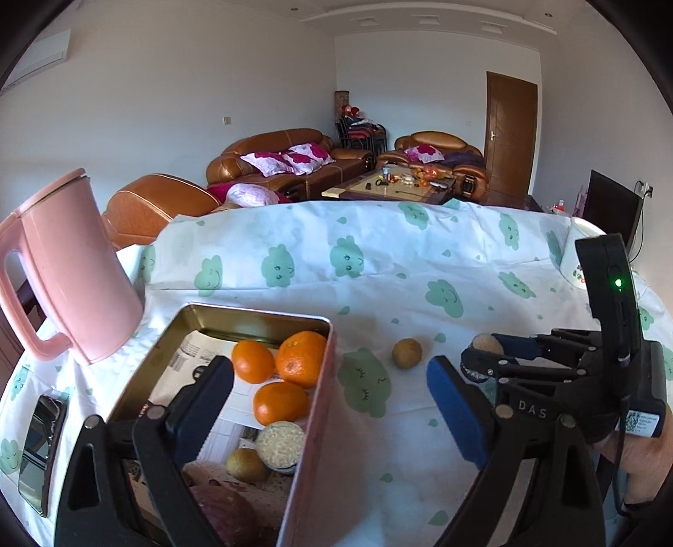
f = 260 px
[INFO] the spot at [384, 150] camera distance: 150 inches.
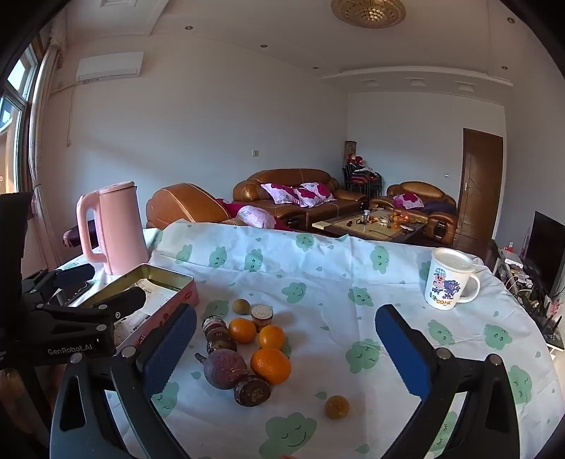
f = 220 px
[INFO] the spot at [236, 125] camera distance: 103 inches.
